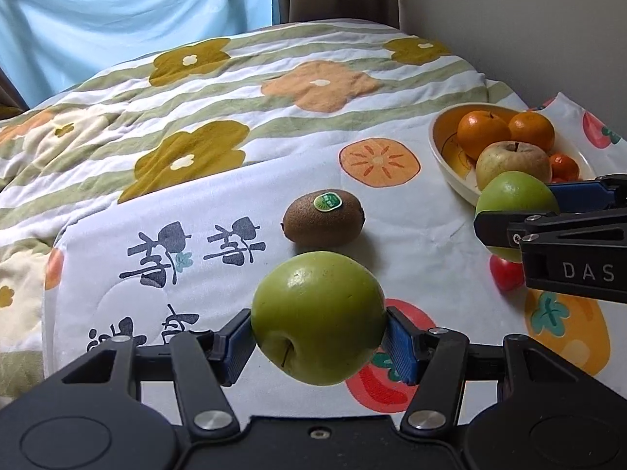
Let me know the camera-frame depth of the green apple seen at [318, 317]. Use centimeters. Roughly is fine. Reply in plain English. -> From the viewpoint of this photo, the green apple seen at [318, 317] is 12cm away.
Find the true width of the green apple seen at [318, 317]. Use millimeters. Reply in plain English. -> The green apple seen at [318, 317] is approximately 48mm in width.
